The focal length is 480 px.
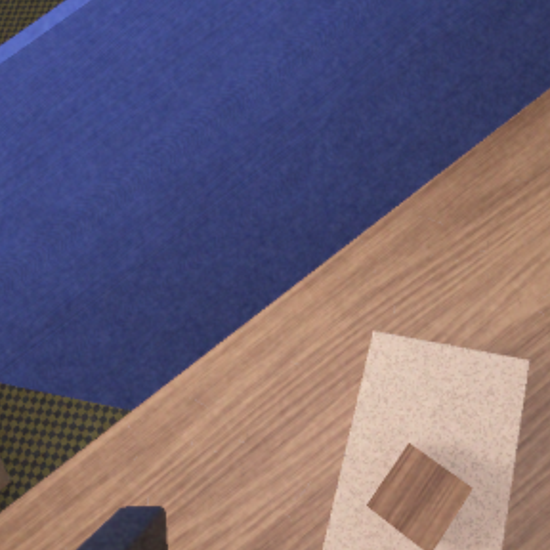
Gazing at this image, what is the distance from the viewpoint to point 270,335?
475mm

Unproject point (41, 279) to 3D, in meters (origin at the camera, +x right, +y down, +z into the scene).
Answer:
(-0.317, 0.014, 0.736)

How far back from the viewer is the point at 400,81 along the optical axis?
0.850 metres

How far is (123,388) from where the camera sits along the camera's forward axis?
42.25 inches

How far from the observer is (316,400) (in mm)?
437

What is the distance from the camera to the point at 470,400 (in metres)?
0.330

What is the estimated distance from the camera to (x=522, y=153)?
1.549ft

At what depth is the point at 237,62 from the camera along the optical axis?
65.6cm

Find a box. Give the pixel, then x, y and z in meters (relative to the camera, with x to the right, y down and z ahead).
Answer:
(449, 426), at (0.128, 0.111, 0.327)

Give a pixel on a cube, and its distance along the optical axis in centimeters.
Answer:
(419, 497), 27.4 centimeters

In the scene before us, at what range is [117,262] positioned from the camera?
0.793 m

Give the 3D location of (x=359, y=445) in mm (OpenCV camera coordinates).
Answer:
(63, 128, 341)
